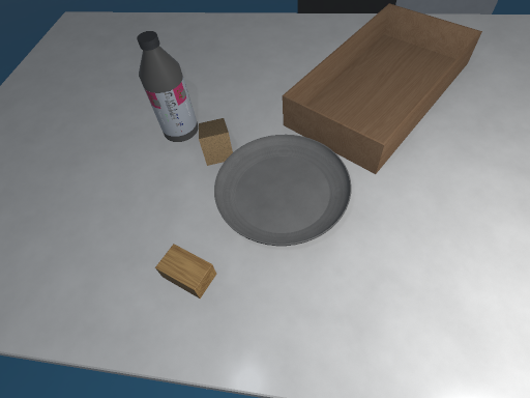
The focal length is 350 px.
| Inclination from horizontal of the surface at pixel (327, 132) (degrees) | 90 |
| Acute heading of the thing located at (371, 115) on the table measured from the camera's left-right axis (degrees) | 50 |
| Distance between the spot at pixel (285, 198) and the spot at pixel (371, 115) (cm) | 24.2 |
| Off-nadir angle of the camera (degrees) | 35 |
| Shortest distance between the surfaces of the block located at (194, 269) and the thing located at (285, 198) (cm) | 6.0 |
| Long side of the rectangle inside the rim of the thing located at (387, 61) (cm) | 35.6 |
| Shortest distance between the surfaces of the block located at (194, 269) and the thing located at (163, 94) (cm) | 23.1 |
